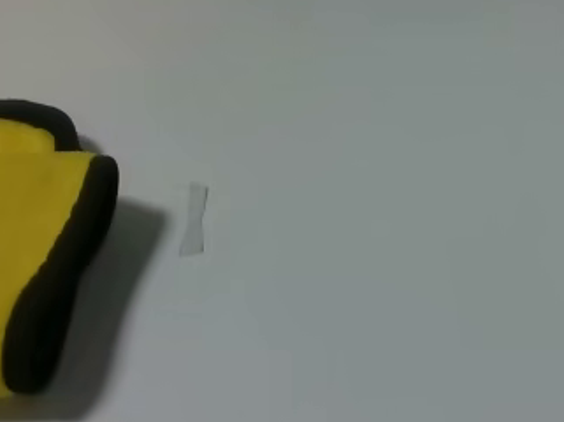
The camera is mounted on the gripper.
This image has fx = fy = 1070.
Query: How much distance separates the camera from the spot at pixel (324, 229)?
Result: about 463 millimetres
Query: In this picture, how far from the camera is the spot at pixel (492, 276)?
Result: about 437 millimetres
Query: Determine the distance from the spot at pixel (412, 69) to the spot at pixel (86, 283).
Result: about 191 millimetres
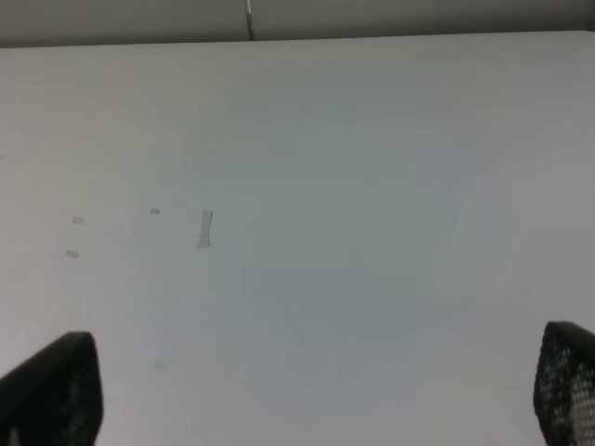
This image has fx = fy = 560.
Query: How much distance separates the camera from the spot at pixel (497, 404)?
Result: about 358 millimetres
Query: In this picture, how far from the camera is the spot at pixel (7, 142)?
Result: about 556 millimetres
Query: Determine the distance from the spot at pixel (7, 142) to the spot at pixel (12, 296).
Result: about 193 millimetres
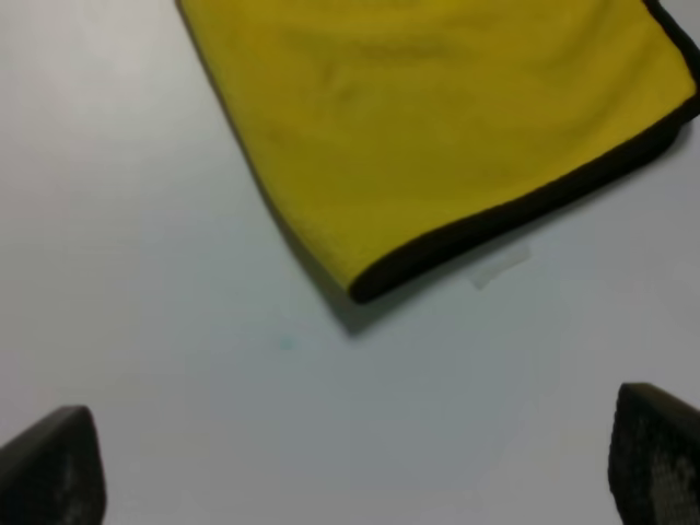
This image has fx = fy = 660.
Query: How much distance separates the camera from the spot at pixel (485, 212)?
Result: about 308 millimetres
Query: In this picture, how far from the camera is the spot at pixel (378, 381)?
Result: about 309 millimetres
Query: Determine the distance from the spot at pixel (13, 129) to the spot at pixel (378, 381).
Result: about 191 millimetres
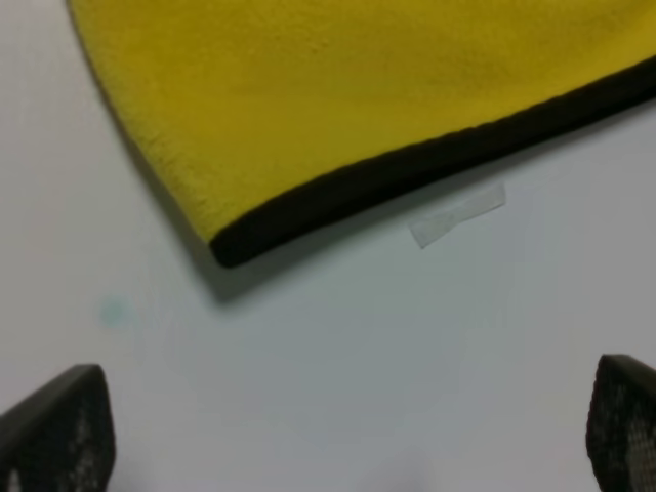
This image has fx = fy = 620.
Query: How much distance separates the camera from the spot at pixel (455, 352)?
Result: about 218 millimetres
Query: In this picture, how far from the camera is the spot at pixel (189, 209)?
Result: about 166 millimetres
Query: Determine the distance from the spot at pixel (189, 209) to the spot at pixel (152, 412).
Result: about 63 millimetres
